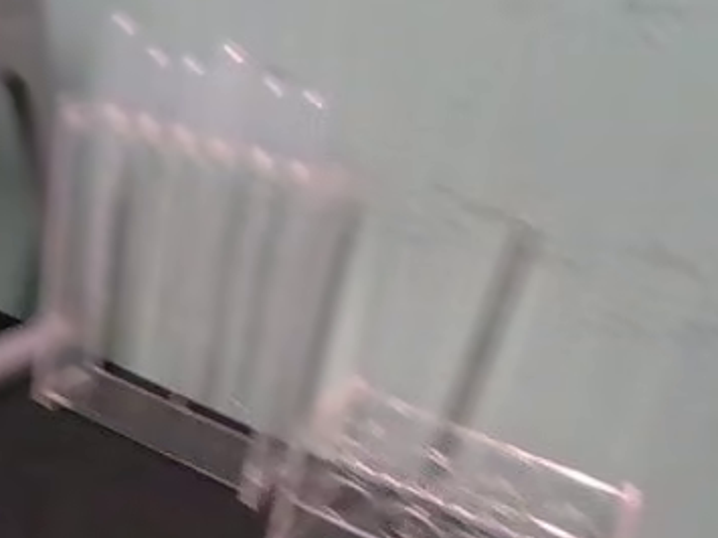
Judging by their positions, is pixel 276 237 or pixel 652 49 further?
pixel 276 237

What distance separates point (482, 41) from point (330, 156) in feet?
0.332

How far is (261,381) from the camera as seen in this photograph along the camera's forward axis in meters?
0.493

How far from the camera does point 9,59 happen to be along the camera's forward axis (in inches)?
16.23

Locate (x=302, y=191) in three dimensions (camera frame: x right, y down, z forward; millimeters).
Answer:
(-28, -37, 391)

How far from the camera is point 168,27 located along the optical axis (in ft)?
1.533

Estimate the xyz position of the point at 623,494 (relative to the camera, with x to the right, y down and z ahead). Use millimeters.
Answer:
(134, 115, 411)

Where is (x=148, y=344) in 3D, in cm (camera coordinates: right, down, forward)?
(-14.1, 5.1, 52.1)

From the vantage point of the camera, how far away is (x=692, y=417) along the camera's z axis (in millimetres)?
399

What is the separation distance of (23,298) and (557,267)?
37.7 cm

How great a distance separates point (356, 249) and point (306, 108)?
94mm

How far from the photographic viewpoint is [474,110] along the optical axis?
0.407 meters

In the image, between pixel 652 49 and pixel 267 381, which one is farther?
pixel 267 381

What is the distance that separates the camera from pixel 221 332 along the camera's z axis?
19.46 inches

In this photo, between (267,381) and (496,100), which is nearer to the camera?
(496,100)

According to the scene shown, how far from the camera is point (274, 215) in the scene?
0.458 meters

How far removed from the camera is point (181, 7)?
1.512 ft

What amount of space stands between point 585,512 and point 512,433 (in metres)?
0.054

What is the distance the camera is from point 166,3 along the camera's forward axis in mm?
464

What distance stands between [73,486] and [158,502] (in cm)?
4.6

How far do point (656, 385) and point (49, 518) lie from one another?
30.7 cm
